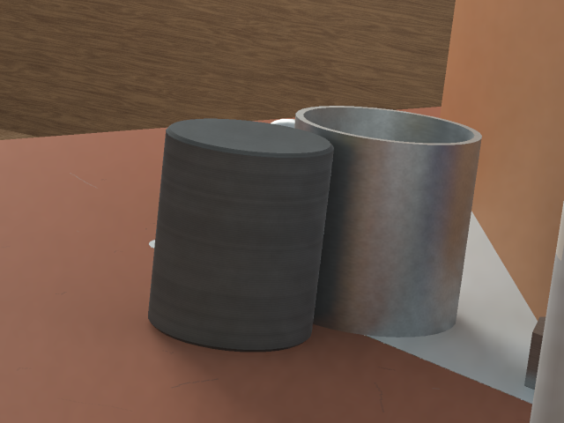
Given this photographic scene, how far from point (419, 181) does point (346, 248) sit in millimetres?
38

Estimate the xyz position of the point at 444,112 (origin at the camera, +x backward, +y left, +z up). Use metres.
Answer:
(-1.012, -0.099, 0.060)

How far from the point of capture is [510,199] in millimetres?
772

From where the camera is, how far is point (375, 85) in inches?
163.35

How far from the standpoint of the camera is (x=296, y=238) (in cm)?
60.1

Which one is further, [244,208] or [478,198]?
[478,198]

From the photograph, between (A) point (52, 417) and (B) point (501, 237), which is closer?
(A) point (52, 417)

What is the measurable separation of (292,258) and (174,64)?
3.801m

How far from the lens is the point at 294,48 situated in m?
4.223

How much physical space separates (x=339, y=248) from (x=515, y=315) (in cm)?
9.8

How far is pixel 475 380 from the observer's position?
603 millimetres

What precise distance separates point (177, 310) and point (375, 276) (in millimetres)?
80

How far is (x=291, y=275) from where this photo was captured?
1.981 ft

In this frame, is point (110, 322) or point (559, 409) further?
point (110, 322)

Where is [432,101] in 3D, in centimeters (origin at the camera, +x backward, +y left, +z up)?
(-409.5, -36.9, 26.9)

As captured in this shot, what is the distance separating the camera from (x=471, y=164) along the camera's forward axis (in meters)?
0.645

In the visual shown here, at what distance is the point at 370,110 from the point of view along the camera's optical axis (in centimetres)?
69.2

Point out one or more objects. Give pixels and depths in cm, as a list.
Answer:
- mug (392, 218): 63.1 cm
